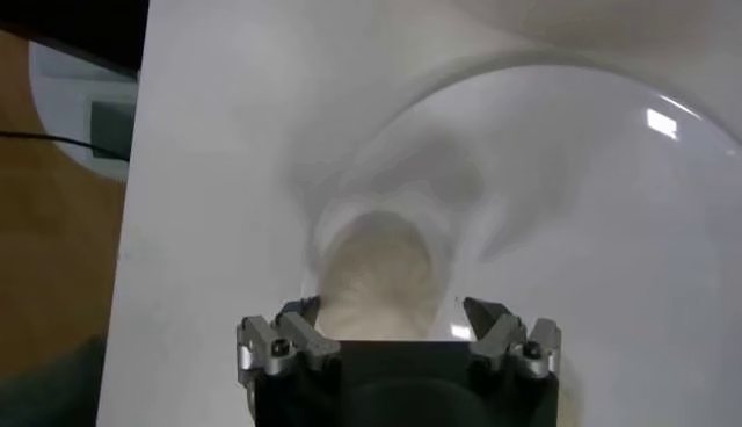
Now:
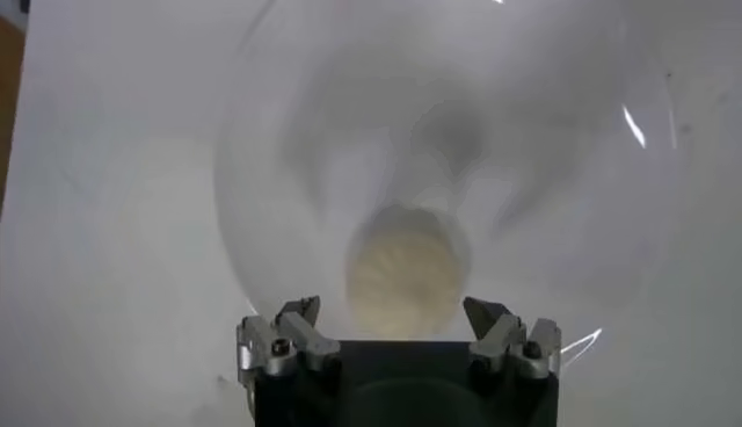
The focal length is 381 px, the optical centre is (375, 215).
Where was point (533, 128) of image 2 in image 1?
[627, 239]
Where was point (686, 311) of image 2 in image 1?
out of view
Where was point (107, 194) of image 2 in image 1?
[197, 363]
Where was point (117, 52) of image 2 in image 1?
[200, 224]
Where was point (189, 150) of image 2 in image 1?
[273, 308]
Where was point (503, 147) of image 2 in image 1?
[598, 264]
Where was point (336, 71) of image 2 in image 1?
[413, 214]
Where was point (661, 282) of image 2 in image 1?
out of view
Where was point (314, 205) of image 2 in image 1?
hidden
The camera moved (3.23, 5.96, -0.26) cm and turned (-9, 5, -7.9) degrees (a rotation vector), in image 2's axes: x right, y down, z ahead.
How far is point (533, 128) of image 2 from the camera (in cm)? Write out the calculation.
Match in image 1: (627, 239)
Lens distortion: small
Corrected for the turn = (627, 239) rotated by (9, -5, 7.9) degrees = (580, 210)
Parallax in y = 210 - 128 = 82 px
Pixels from centre = 210 - 215 = -5 px
Depth = (focal length * move down - pixels from centre * move ahead) / parallax = (381 * 5.96 - (-5) * (-0.26)) / 82 = (2270.76 - 1.3) / 82 = 2269.46 / 82 = 27.7 cm
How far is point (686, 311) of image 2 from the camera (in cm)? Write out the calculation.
Match in image 1: out of view, so can't triangulate
Depth by eye ≈ 29.7 cm
